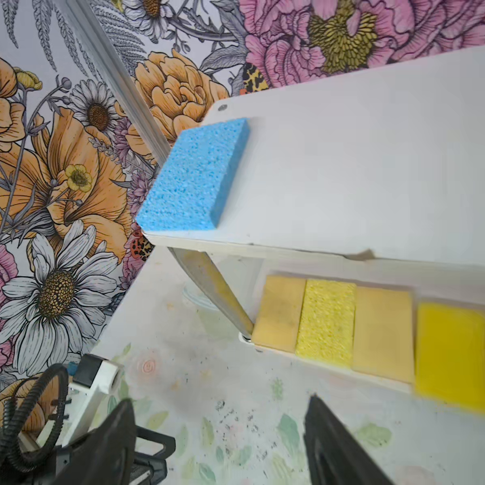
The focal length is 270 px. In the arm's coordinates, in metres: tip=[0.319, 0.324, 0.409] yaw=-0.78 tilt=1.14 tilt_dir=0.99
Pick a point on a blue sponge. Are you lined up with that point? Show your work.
Blue sponge: at (190, 189)
Going straight down, the gripper lands at: (258, 425)
Offset right in the picture: about -0.044 m
Offset up in the picture: about 0.159 m
Picture right, in the arm's axes = (cos(yaw), sin(yaw)) = (cos(-0.78), sin(-0.78)) = (0.711, -0.703)
Picture up, in the arm's axes = (-sin(yaw), cos(yaw)) = (0.703, 0.711)
Move = offset right * picture right + offset up * picture up = -0.044 * (0.711, -0.703) + 0.159 * (0.703, 0.711) = (0.080, 0.144) m
New position = tip + move = (0.319, 0.324) + (0.080, 0.144) = (0.399, 0.468) m
Distance to move = sqrt(0.080^2 + 0.144^2) = 0.165 m
Lined up (within 0.02 m)? 0.165 >= 0.02, so no
